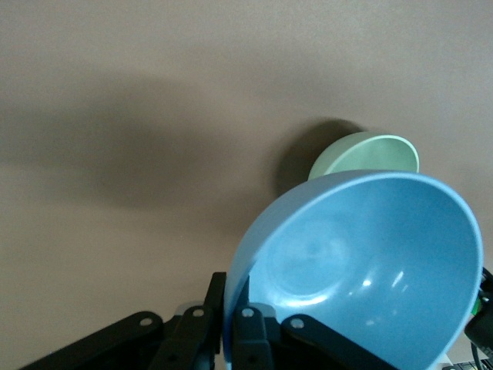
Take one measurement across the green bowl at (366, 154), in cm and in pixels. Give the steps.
Actual span ≈ 10.1 cm
Opposite edges: (317, 157), (415, 150)
Span in pixels = √((415 - 317)² + (157 - 150)²) = 98 px
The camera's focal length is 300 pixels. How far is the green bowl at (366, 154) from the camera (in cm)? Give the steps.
Depth = focal length · actual span / span in pixels = 300 · 10.1 / 98 = 30.9 cm
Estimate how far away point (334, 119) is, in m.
0.331
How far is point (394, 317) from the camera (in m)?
0.189
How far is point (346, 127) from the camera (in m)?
0.341
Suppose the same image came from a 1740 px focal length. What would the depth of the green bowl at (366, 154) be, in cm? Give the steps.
Depth = focal length · actual span / span in pixels = 1740 · 10.1 / 98 = 179.3 cm
